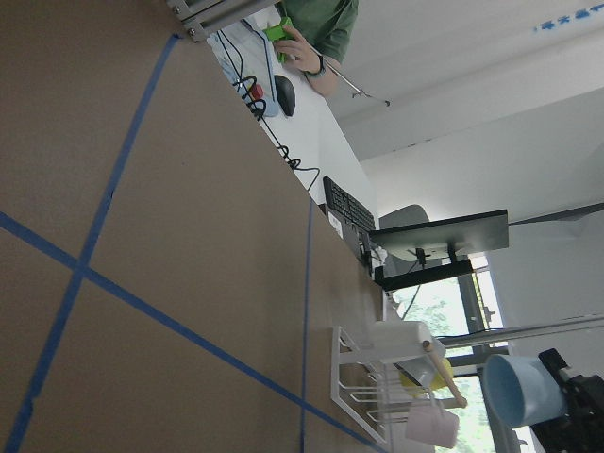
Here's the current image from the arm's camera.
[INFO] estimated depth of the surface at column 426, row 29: 101 in
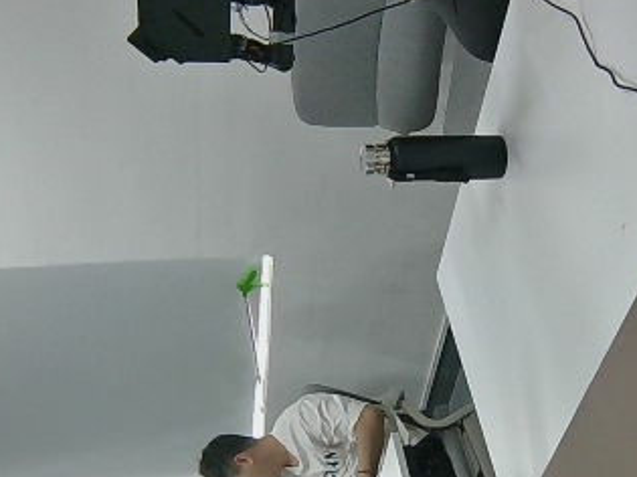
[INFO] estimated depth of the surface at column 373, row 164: 57 in
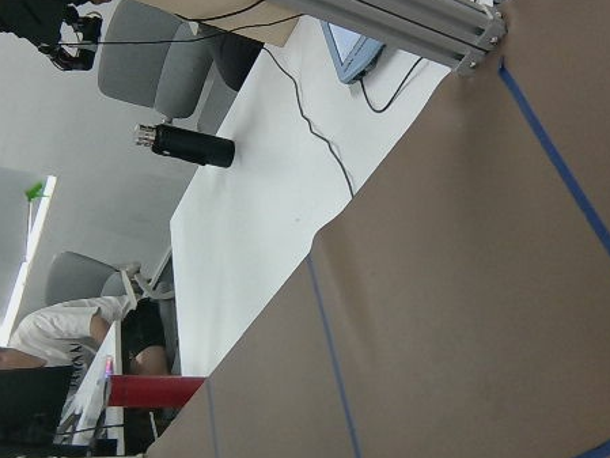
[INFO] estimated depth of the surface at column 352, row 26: 22 in
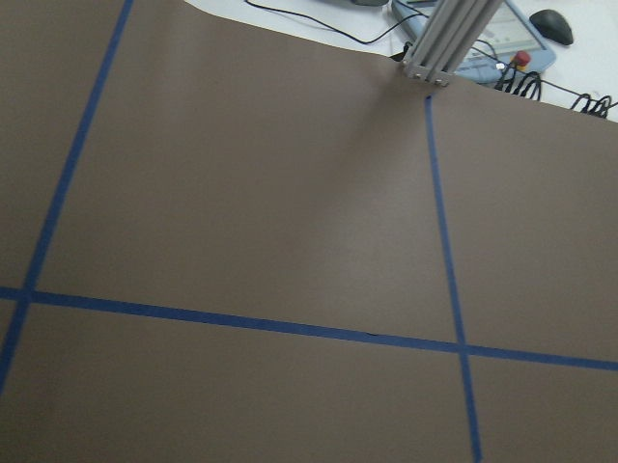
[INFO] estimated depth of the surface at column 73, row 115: 18 in
